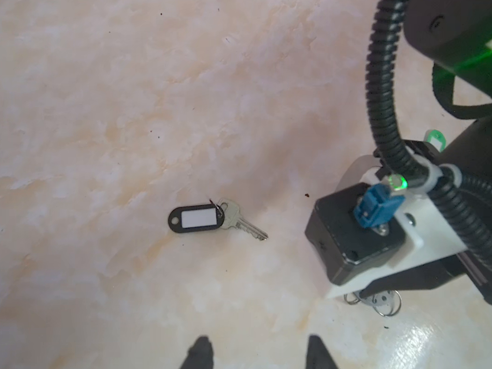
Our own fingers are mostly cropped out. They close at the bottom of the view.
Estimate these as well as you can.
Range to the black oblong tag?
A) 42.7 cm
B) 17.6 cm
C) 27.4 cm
C
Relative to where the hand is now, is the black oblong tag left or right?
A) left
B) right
A
